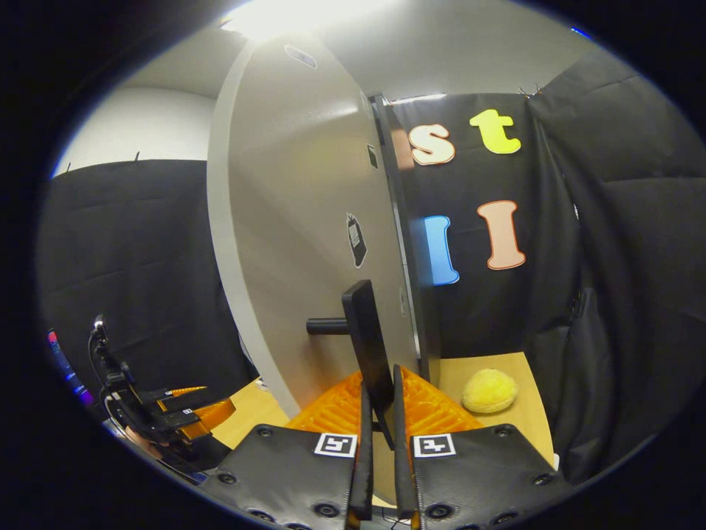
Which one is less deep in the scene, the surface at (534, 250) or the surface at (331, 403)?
the surface at (331, 403)
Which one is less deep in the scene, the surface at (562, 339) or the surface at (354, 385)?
the surface at (354, 385)
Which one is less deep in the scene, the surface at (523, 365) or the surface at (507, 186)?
the surface at (523, 365)
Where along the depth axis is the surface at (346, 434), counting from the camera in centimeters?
6.9 cm
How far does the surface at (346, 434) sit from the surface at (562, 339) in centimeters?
96.9 cm
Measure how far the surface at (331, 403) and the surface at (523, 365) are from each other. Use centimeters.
82.1 cm
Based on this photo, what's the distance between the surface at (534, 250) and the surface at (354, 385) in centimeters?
88.6 cm
